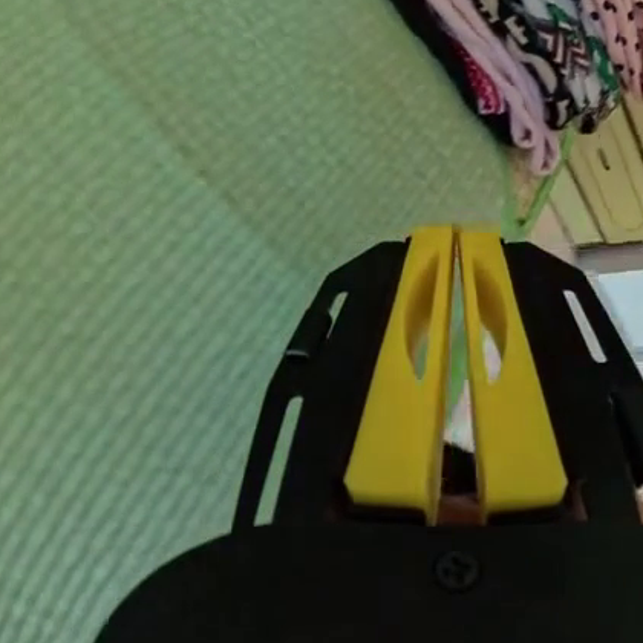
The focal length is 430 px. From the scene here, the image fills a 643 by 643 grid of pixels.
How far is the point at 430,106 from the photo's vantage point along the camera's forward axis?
341 millimetres

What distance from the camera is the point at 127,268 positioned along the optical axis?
0.22 meters

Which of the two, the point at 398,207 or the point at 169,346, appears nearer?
the point at 169,346

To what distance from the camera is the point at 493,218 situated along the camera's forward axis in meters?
0.37

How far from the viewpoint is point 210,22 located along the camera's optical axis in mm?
240

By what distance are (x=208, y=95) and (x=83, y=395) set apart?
17.8 centimetres

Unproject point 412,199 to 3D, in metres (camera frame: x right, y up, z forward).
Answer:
(0.068, 0.094, 0.322)

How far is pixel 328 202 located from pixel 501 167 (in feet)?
0.71

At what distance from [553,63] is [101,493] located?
44.7 centimetres

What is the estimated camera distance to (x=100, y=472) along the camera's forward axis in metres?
0.20

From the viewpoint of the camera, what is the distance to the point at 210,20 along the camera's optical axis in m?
0.24

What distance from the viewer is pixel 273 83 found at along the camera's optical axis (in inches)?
10.36

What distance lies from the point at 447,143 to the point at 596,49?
0.17 meters

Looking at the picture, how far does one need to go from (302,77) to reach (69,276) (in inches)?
7.72

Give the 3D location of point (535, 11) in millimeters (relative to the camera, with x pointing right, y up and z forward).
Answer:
(166, 262, 271)

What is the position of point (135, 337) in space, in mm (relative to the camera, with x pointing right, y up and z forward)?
(-95, -10, 218)

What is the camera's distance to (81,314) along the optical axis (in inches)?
8.08

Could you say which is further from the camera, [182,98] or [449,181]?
[449,181]

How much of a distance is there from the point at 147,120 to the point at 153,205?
4.9 centimetres

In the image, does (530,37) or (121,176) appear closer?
(121,176)

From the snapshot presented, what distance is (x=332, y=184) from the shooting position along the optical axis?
0.936 ft
